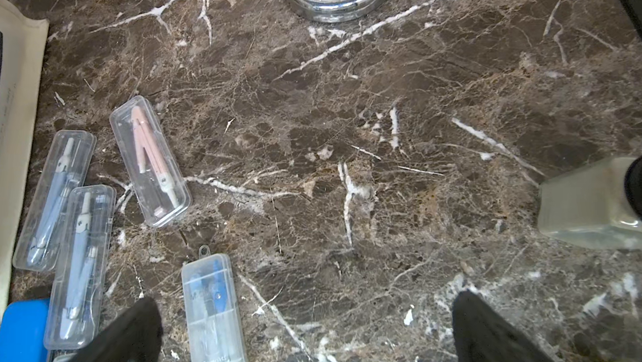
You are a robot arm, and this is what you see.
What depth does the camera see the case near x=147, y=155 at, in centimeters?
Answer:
It's roughly 31.9 centimeters from the lens.
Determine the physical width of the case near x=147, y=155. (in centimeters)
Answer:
Approximately 5.0 centimeters.
